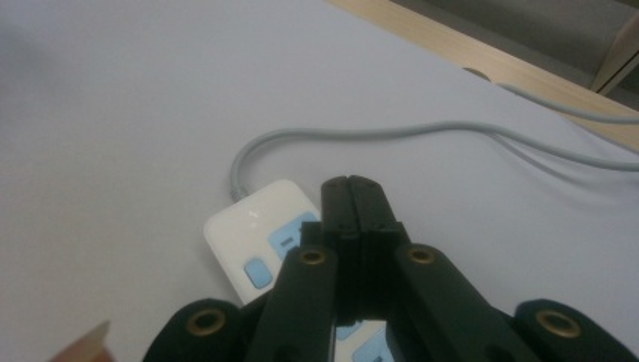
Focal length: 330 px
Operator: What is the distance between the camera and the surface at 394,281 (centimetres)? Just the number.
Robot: 7.3
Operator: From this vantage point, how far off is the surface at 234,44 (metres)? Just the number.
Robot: 0.358
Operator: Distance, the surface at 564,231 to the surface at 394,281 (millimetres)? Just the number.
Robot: 255
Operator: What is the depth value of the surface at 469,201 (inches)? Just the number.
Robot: 10.5
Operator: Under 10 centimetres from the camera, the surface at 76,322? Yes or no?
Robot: no
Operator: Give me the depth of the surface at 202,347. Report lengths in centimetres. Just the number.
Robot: 5.2
